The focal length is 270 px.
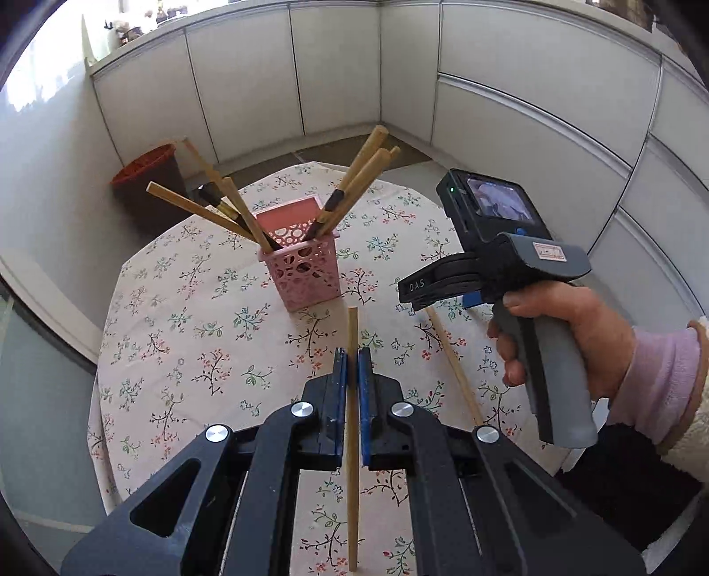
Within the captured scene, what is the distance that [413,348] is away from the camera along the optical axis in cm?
27.8

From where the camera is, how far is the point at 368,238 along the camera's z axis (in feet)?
1.258

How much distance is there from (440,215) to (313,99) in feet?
3.098

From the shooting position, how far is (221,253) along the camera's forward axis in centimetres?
37.6

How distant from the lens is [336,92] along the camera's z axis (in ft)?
3.206

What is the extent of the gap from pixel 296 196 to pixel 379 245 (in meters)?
0.184

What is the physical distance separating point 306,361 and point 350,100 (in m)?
1.210

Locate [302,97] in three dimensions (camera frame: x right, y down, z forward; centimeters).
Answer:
(-21.8, -81.3, 93.0)

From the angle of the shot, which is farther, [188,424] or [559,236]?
[559,236]

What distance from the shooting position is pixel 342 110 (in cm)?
105.9

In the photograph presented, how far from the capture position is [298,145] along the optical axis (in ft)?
3.665

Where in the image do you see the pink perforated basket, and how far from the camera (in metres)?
[305,270], 0.270 metres

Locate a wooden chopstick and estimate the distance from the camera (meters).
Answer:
[352, 328], 0.141 meters

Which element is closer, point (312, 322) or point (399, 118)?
point (312, 322)

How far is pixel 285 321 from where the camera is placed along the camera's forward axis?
0.307 m

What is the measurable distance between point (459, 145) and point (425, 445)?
102.3 cm

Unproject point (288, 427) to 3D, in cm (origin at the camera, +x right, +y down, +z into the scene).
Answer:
(-1.8, 3.8, 6.7)

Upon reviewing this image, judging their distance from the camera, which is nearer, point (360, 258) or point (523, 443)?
point (523, 443)

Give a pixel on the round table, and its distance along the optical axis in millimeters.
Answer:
(177,310), 321 millimeters

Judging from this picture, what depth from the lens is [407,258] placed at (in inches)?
14.03
